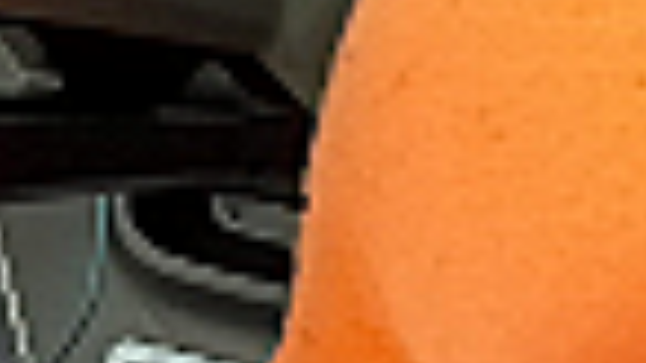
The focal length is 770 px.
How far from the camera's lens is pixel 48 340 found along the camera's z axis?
1.628ft

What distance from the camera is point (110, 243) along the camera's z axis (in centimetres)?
47.8

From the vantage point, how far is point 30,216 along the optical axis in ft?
1.658

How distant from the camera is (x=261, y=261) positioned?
1.438ft

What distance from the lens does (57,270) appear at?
49.6 cm
